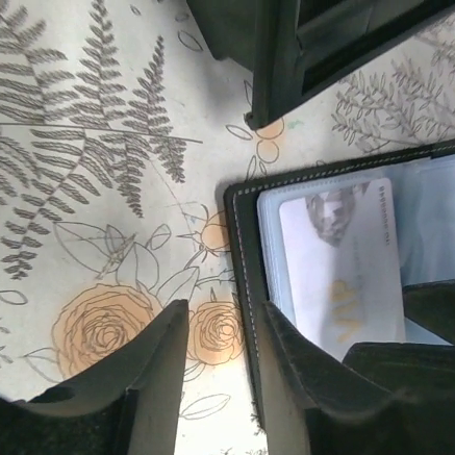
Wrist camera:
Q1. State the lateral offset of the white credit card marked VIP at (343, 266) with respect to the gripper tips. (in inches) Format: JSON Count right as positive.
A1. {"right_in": 1.9}

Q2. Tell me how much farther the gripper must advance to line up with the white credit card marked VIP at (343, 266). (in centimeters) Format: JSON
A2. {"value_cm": 3.1}

